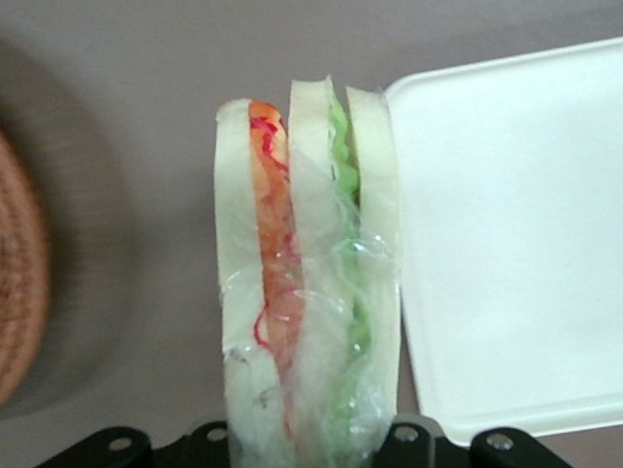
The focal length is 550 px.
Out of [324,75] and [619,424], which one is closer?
[324,75]

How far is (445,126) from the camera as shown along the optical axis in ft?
1.132

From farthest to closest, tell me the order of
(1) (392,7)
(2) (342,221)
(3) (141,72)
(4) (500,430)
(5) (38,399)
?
1. (5) (38,399)
2. (3) (141,72)
3. (1) (392,7)
4. (2) (342,221)
5. (4) (500,430)

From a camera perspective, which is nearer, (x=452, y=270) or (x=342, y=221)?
(x=342, y=221)

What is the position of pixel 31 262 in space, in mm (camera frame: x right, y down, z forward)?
(-164, 16, 340)

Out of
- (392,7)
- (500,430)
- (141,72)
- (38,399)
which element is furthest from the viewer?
(38,399)

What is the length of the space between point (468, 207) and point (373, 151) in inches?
8.84

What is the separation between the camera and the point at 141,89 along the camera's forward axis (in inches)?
14.37

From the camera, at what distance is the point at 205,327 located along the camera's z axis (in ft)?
1.332

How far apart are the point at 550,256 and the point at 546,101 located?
4.11 inches

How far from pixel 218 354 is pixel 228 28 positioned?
22.6 centimetres

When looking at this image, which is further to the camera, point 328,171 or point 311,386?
point 328,171

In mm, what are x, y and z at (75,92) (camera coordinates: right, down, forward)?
(-153, -93, 371)

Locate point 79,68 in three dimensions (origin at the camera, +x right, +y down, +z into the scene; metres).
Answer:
(-0.149, -0.107, 0.366)

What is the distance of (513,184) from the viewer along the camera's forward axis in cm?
34.9

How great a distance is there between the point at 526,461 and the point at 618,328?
0.316m

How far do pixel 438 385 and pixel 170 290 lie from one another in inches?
8.01

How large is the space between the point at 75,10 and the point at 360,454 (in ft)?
1.129

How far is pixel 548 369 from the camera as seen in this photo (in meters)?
0.380

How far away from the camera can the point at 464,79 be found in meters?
0.336

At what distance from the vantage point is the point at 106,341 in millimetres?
418

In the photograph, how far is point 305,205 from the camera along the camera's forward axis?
144 millimetres

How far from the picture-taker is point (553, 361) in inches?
14.89
